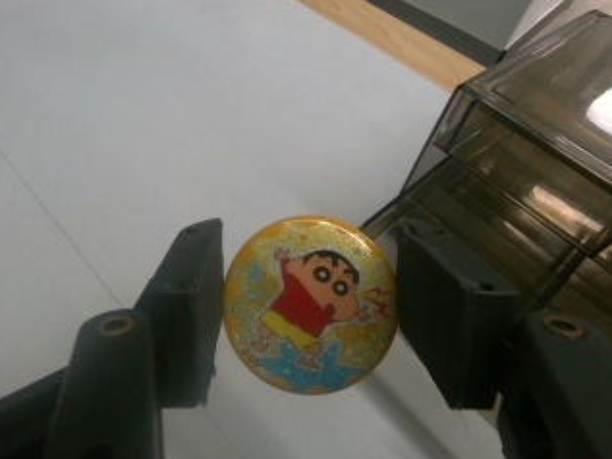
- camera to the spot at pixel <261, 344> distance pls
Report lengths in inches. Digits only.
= 3.2
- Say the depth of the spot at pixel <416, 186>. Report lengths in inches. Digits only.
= 8.5
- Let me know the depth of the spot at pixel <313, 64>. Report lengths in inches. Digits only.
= 13.6
